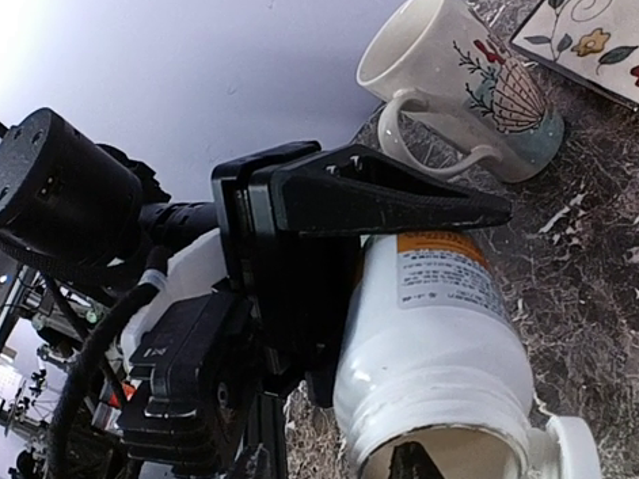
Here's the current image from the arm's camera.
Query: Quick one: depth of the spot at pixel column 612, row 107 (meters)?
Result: It's 0.271 m away.
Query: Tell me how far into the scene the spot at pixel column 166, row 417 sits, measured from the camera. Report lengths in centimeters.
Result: It's about 9.6 cm away.
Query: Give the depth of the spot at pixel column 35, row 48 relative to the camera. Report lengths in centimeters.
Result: The spot at pixel column 35, row 48 sits about 59.1 cm away.
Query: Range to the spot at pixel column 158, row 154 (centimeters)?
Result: 70.7 cm or so.
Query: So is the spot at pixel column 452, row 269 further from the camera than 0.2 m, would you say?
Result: No
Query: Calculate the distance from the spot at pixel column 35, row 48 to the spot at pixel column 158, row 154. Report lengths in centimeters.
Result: Around 27.0 cm, point to point.
